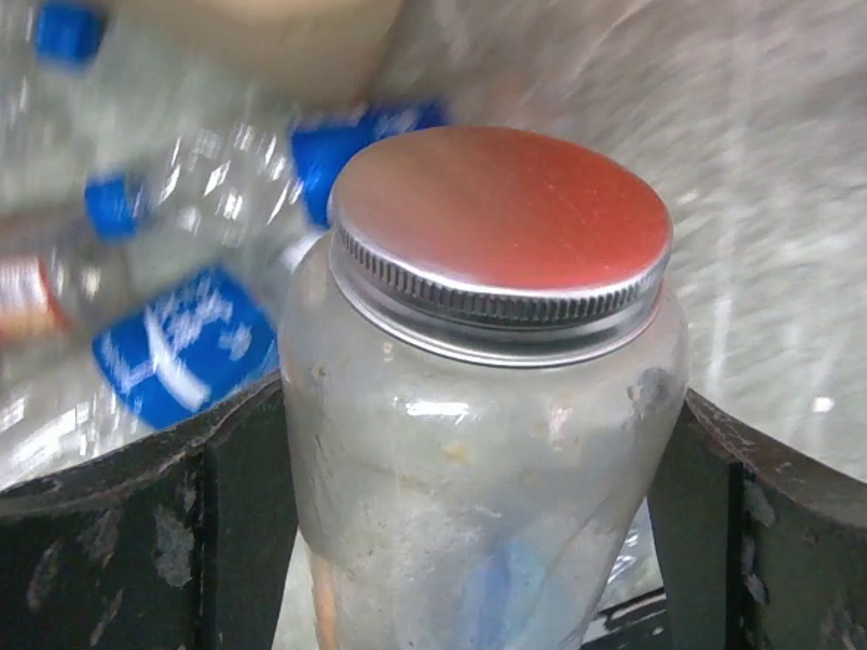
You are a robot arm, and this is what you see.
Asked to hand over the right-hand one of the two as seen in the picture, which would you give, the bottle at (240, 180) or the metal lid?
The metal lid
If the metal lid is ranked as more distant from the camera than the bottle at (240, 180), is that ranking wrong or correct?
Wrong
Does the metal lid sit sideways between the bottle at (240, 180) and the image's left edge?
No
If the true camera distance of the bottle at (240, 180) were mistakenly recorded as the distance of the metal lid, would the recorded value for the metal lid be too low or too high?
Too high
